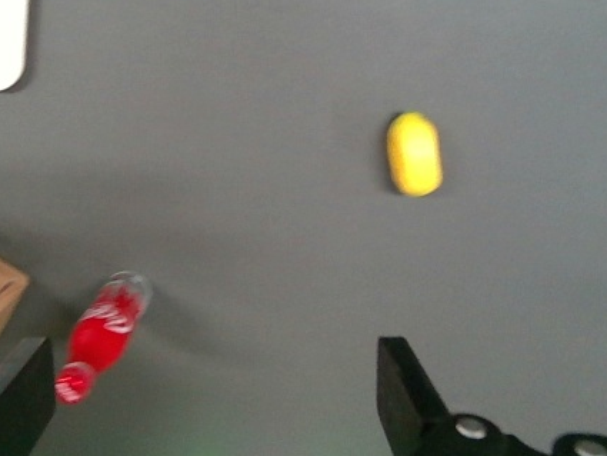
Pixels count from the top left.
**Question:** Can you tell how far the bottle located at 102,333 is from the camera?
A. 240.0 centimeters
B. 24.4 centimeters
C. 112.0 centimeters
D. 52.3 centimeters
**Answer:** D. 52.3 centimeters

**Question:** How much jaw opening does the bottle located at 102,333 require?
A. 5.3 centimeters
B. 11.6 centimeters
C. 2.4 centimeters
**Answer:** A. 5.3 centimeters

